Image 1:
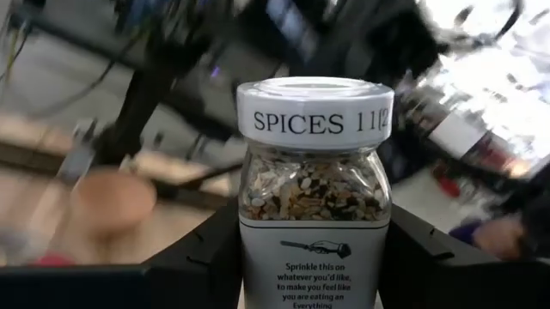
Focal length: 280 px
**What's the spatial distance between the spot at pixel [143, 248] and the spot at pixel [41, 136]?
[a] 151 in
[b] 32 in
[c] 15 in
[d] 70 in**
[c] 15 in

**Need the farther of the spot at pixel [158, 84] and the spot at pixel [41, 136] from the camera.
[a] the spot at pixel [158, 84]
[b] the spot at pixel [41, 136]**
[b] the spot at pixel [41, 136]

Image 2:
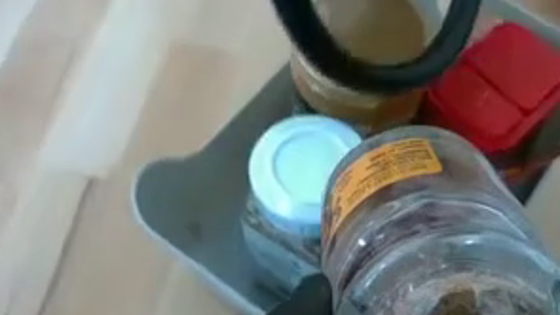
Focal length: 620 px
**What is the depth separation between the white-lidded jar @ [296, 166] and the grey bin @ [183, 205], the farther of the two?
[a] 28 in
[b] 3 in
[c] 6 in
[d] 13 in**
[b] 3 in

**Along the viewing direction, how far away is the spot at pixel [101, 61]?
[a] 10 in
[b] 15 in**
[b] 15 in

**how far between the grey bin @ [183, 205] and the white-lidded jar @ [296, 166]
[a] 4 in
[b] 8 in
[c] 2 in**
[a] 4 in

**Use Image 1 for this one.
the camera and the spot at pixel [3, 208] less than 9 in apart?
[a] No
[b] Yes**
[a] No

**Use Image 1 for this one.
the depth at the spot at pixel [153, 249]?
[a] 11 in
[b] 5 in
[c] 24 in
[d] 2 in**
[c] 24 in

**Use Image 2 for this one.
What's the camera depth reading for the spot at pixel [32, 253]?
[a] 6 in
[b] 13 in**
[b] 13 in

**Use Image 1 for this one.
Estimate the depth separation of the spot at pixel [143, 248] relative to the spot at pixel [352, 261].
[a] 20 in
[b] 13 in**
[a] 20 in

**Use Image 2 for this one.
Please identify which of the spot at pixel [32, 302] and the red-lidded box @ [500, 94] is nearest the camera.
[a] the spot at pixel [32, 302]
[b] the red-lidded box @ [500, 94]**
[b] the red-lidded box @ [500, 94]

